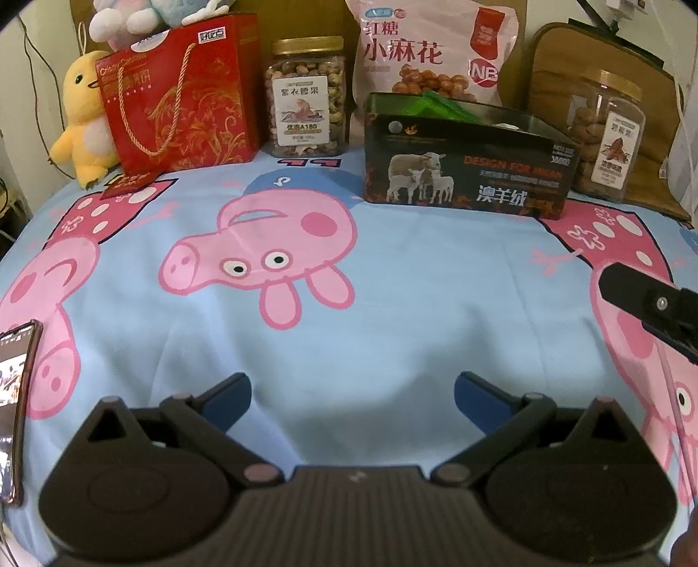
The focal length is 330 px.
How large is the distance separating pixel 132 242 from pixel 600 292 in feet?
1.346

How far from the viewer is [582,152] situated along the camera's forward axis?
0.297 metres

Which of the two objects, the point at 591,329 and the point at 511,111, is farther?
the point at 511,111

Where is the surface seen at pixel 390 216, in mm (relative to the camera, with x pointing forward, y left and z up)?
(266, -28, 69)

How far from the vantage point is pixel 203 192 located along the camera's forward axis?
303 millimetres

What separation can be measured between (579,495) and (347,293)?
0.174 meters

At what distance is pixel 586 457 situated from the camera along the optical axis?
0.053 meters

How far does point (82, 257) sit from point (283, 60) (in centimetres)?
30.1

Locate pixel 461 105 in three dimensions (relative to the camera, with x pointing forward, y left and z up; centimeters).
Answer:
(31.3, -12.1, 22.4)

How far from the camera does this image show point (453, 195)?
26.9cm

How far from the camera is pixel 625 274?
222 mm

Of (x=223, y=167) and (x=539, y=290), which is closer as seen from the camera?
(x=539, y=290)

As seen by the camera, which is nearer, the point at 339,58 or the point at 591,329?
the point at 591,329

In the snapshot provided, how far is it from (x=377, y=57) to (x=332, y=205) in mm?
224

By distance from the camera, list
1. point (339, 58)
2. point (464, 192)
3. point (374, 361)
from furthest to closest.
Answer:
1. point (339, 58)
2. point (464, 192)
3. point (374, 361)

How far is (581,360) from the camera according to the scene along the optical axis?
0.167 meters

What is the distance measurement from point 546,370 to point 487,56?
0.388m

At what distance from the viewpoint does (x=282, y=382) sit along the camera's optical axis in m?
0.162

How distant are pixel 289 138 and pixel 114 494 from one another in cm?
38.5

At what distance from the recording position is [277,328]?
0.611ft

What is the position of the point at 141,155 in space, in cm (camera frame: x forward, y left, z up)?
(33.5, 29.3, 19.5)

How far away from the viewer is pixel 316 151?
36.4 centimetres

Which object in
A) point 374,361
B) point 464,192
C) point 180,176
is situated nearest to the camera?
point 374,361
